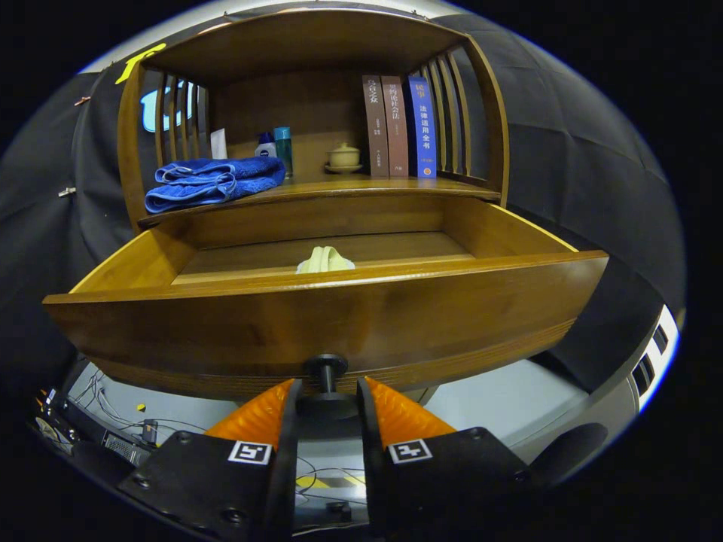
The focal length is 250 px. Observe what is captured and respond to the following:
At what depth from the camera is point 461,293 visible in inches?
5.00

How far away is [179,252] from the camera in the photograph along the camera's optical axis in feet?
1.082

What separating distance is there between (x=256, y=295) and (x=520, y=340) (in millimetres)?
196

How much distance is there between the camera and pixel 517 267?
0.127 m

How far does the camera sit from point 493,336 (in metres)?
0.153

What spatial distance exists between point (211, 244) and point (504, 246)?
0.487 meters

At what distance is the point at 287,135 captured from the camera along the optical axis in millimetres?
442

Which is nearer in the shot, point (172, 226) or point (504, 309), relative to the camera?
point (504, 309)

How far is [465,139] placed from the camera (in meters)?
0.342

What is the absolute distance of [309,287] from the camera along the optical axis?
0.110 meters

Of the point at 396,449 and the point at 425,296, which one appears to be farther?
the point at 425,296

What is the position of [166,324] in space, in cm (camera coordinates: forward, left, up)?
(10.7, 11.3, -3.6)

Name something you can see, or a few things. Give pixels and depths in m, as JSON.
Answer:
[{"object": "dark round knob", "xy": [326, 370], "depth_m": 0.127}, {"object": "folded blue towel", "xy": [212, 182], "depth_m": 0.256}, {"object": "countertop", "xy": [364, 187], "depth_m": 0.292}, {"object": "cabinet", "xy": [311, 114], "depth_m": 0.484}, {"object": "small white bottle", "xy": [265, 145], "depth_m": 0.466}, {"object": "drawer", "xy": [326, 317], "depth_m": 0.120}]

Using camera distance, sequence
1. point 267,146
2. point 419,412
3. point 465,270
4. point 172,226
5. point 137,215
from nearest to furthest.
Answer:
point 419,412
point 465,270
point 137,215
point 172,226
point 267,146

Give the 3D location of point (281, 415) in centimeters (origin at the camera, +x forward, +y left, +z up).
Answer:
(8.8, 3.4, -7.5)

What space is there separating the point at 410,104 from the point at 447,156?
0.478ft

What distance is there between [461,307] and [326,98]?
63.2cm

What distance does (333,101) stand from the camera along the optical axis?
0.472 m
